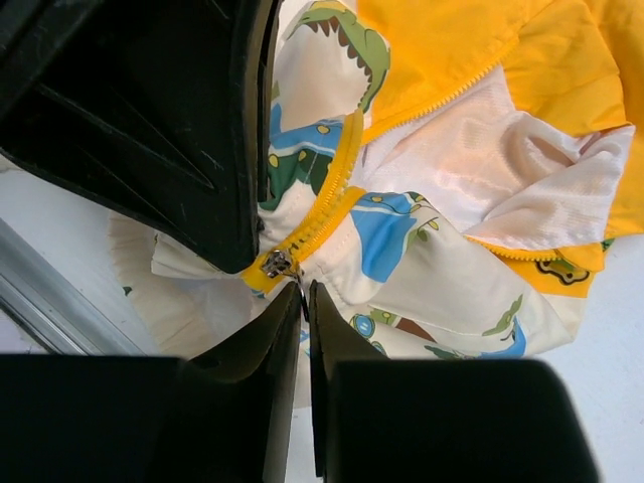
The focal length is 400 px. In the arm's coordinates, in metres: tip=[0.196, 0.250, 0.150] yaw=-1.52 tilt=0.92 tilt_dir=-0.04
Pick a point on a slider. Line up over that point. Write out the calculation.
Slider: at (277, 264)
Where the gripper would land: (305, 291)
Gap right in the image ~ -0.010 m
Gap up in the image ~ 0.011 m
Image right, in the arm's axes = (cos(yaw), sin(yaw)) = (cos(-1.52), sin(-1.52)) = (0.051, -0.999)
Image up, in the arm's axes = (-sin(yaw), cos(yaw)) = (0.999, 0.051)
Move = gap right * image right + gap up * image up = -0.010 * (0.051, -0.999) + 0.011 * (0.999, 0.051) = (0.010, 0.011) m
New position = tip + move = (0.196, 0.250) + (0.010, 0.011) = (0.206, 0.261) m
Length of the move = sqrt(0.010**2 + 0.011**2) = 0.015 m
Lined up before the move (within 0.02 m)? 0.015 < 0.02, so yes
